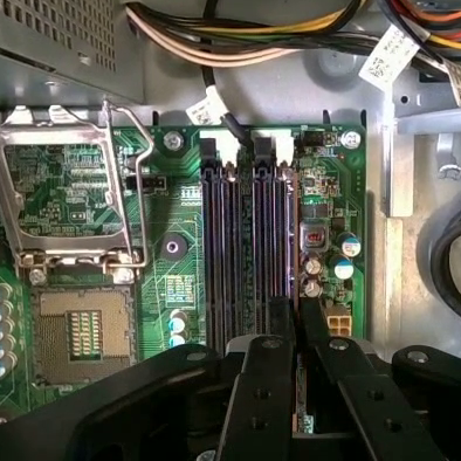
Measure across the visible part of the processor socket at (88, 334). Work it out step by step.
Actual span: about 4.1 cm
Endpoints: (33, 337), (132, 333)
Span in pixels = sqrt((132 - 33)^2 + (337 - 333)^2) = 99 px
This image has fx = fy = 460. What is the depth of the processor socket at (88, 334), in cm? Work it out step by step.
Depth = focal length * actual span / span in pixels = 460 * 4.1 / 99 = 19.1 cm
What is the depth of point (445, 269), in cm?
20.5
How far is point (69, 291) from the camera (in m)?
0.190
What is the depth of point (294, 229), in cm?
18.6
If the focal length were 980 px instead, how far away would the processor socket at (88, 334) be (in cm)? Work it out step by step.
Depth = focal length * actual span / span in pixels = 980 * 4.1 / 99 = 40.6 cm
